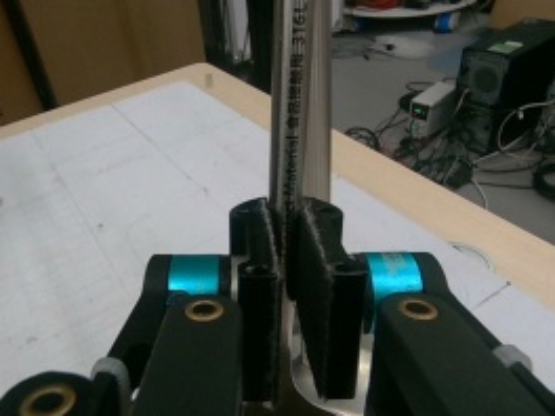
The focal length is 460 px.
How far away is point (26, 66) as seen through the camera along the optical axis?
5.781 feet

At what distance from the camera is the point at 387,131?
75.32 inches

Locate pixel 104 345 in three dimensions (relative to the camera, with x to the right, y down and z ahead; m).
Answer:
(-0.136, 0.108, 0.345)

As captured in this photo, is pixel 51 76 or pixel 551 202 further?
pixel 51 76

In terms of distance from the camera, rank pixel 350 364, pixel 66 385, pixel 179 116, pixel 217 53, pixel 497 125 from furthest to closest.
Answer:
1. pixel 217 53
2. pixel 497 125
3. pixel 179 116
4. pixel 350 364
5. pixel 66 385

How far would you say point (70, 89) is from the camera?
6.187ft

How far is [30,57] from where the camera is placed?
5.731 ft

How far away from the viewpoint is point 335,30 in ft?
9.039

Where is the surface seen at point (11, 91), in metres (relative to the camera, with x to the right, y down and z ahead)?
(-1.031, -0.454, 1.689)

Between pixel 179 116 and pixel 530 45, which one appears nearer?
pixel 179 116

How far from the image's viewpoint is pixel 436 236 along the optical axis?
0.426m

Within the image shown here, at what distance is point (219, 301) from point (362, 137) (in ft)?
6.139

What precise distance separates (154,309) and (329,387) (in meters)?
0.034

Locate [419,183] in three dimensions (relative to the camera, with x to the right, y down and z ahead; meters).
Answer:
(0.156, -0.027, 0.526)

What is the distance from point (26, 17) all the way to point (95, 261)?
1.660m

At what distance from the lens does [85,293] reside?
0.391 m

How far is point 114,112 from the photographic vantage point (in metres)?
0.690

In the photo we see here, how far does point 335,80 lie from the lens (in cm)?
234.6

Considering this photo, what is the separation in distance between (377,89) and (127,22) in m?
1.177

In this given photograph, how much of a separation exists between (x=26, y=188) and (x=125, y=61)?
1.621 metres

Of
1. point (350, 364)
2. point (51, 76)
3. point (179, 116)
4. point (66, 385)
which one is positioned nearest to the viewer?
point (66, 385)

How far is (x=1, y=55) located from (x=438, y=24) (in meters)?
2.302
